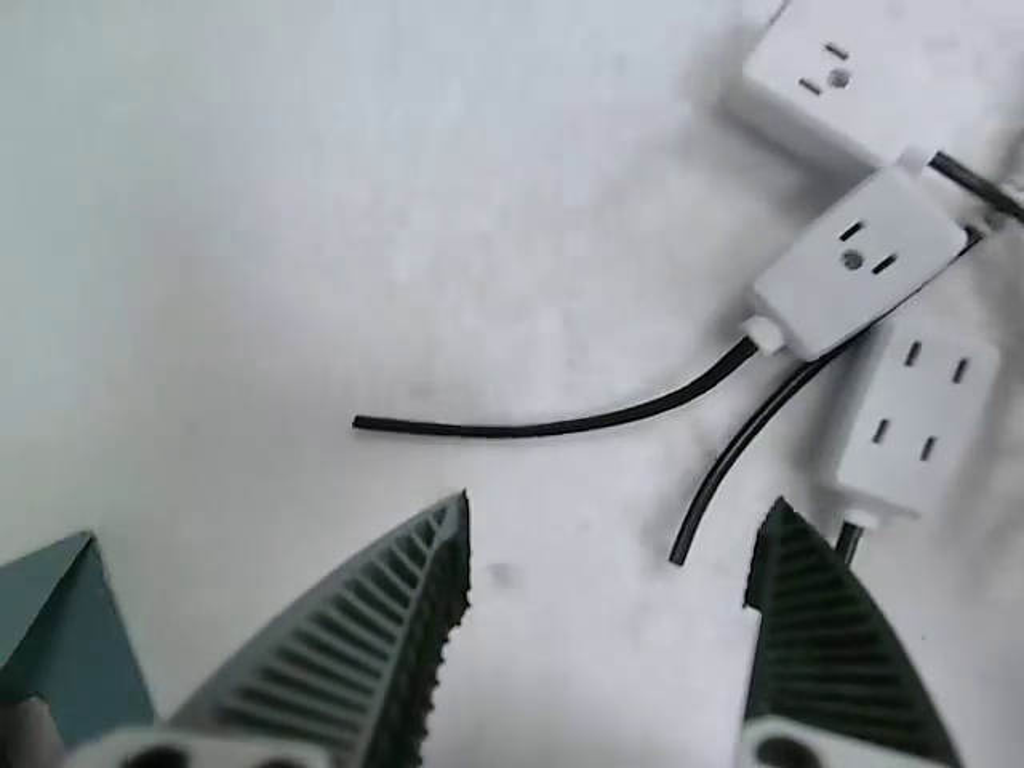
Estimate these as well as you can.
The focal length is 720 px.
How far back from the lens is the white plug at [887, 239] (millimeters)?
roughly 187 mm
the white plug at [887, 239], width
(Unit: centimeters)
roughly 2.9 cm
